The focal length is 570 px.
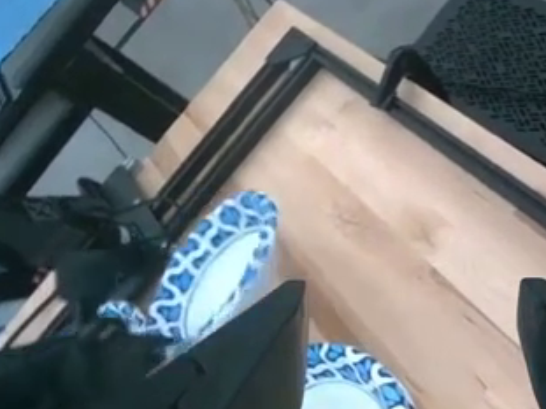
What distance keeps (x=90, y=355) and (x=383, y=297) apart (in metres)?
0.271

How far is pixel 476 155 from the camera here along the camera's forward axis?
1.797ft

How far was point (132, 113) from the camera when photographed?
1.103m

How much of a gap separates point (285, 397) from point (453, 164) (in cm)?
51.8

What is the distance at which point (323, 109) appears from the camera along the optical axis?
28.17 inches

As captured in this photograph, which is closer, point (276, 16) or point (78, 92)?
point (276, 16)

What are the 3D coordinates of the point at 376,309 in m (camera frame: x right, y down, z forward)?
(0.105, 0.105, 0.563)

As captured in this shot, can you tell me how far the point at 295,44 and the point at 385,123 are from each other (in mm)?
200

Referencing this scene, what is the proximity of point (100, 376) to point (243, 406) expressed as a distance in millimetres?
413

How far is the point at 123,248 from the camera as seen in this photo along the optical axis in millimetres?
757

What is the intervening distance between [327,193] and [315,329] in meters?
0.156

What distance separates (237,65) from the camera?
85.6cm

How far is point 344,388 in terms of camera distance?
20.26 inches

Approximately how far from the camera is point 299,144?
2.358 ft

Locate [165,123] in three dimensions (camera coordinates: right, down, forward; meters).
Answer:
(-0.202, -0.157, 1.149)

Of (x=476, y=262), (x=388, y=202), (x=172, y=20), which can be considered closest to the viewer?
(x=476, y=262)

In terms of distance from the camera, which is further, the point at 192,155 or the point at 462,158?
the point at 192,155

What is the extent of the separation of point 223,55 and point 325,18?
18.97 inches

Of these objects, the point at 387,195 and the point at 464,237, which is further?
the point at 387,195

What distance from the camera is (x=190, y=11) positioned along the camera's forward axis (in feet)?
8.833

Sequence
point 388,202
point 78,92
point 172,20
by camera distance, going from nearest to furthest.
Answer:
point 388,202
point 78,92
point 172,20

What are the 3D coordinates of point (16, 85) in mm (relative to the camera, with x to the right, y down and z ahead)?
(-410, -194, 992)

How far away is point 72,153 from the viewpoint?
1.104 m
